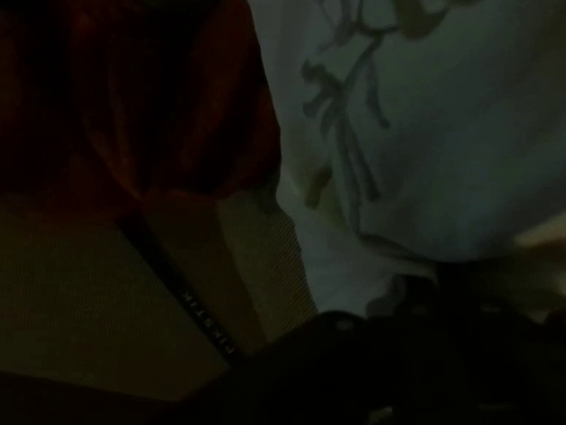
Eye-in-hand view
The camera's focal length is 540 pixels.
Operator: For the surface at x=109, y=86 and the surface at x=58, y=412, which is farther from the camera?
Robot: the surface at x=58, y=412
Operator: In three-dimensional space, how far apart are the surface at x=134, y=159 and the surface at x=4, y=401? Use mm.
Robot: 554 millimeters
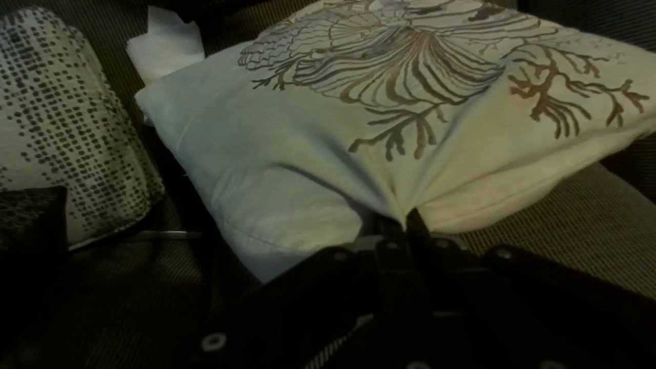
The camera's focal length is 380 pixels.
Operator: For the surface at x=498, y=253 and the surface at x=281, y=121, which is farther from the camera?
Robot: the surface at x=281, y=121
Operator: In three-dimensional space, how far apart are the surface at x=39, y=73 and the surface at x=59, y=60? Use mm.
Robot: 24 millimeters
